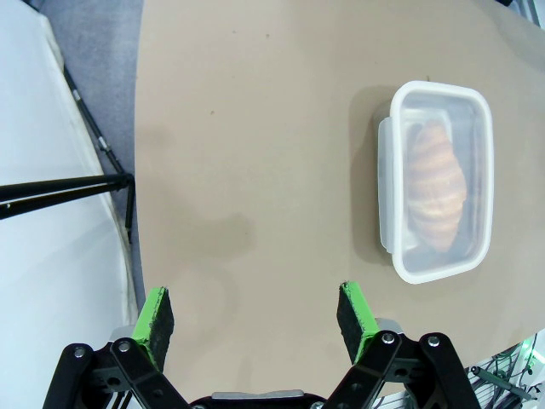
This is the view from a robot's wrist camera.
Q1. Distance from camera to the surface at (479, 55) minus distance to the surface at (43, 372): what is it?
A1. -7.2 inches.

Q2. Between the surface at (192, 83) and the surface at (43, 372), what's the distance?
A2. 27.6 inches.

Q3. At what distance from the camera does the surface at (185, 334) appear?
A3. 12.2 inches.

